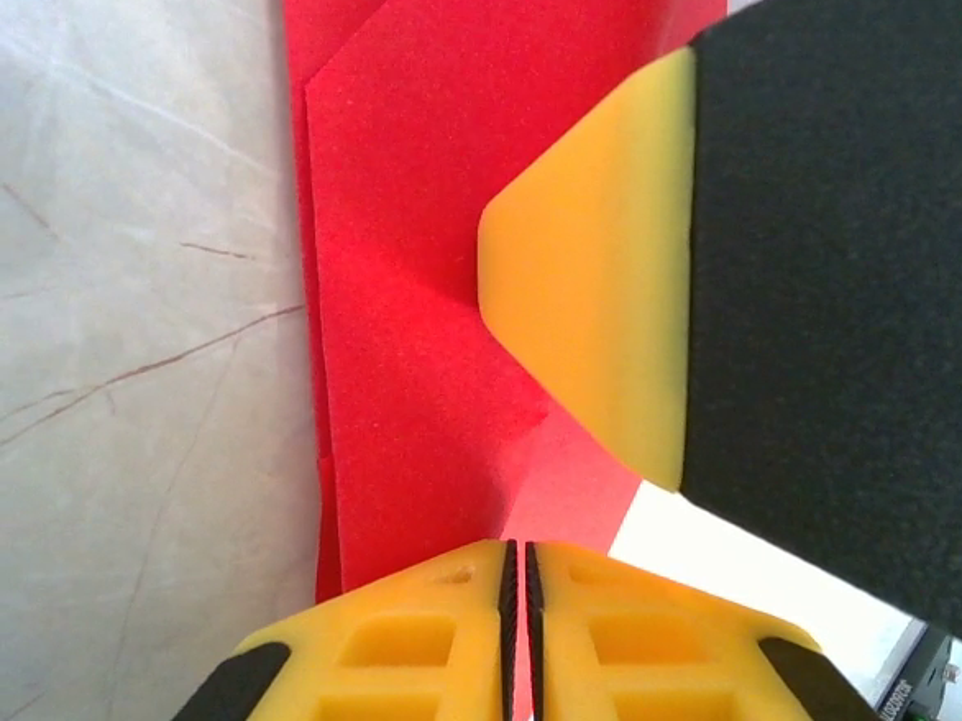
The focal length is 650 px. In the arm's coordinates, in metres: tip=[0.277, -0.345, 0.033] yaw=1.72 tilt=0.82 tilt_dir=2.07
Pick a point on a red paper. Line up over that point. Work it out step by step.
Red paper: at (412, 179)
Spot straight below the gripper: (472, 546)
Error right in the picture: about -0.008 m
Error up in the picture: about 0.056 m
Picture right, in the arm's axes = (cos(yaw), sin(yaw)) = (cos(1.72), sin(1.72)) = (-0.149, 0.989)
Picture up, in the arm's axes = (-sin(yaw), cos(yaw)) = (-0.989, -0.149)
Move = error right * picture right + error up * picture up = -0.008 * (-0.149, 0.989) + 0.056 * (-0.989, -0.149) = (-0.054, -0.016) m
Goal = tip + move = (0.277, -0.345) + (-0.054, -0.016) = (0.223, -0.361) m
Length of the move = sqrt((-0.054)^2 + (-0.016)^2) = 0.056 m
Lined up already (within 0.02 m)? 0.056 >= 0.02, so no
